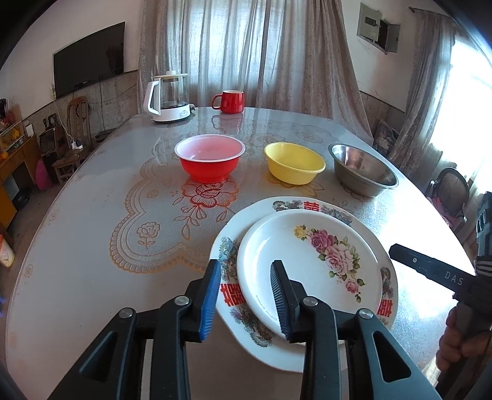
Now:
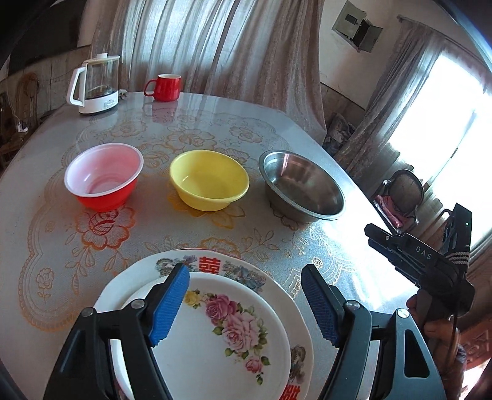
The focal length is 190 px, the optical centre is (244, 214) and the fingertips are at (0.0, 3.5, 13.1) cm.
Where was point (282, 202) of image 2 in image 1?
[351, 177]
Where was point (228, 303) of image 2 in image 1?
[327, 236]
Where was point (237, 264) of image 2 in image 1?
[331, 208]
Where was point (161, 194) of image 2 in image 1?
[256, 174]
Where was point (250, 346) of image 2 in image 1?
[347, 270]
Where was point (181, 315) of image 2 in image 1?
[293, 245]
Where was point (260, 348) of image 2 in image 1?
[355, 272]
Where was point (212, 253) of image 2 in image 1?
[312, 199]
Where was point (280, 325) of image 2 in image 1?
[369, 249]
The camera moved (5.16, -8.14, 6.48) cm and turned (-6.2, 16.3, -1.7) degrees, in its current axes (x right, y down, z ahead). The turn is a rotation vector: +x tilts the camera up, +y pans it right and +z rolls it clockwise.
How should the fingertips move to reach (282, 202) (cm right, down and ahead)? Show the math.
Match in image 1: (351, 177)
Lens distortion: too large to triangulate
Depth: about 27.8 cm
Right of the camera = (x - centre x) * depth / focal length = (282 - 244) * 27.8 / 190 = 5.6 cm
Down from the camera = (y - centre y) * depth / focal length = (202 - 214) * 27.8 / 190 = -1.8 cm
From the fingertips = (right, down, depth) - fingertips = (5.6, -1.8, 27.8) - (0.0, 3.5, 13.1) = (5.6, -5.3, 14.7) cm
Would the fingertips close on that exact spot? no
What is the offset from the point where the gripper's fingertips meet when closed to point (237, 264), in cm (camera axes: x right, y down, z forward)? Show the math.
Match in image 1: (331, 208)
Lens distortion: small
Without the rotation = (331, 208) rotated by (6.2, -16.3, 1.7) degrees = (273, 190)
Shift in y = 190 - 264 = -74 px
Pixels from centre = 190 - 214 = -24 px
Depth = (focal length * move down - pixels from centre * move ahead) / shift = (190 * (-8.14) - (-24) * 6.48) / (-74) = (-1546.6 - (-155.52)) / (-74) = -1391.08 / (-74) = 18.8 cm
Right of the camera: about -0.7 cm
Down from the camera: about 5.1 cm
From the fingertips = (right, down, depth) - fingertips = (-0.7, 5.1, 18.8) - (0.0, 3.5, 13.1) = (-0.7, 1.6, 5.7) cm
Would the fingertips close on that exact spot? no
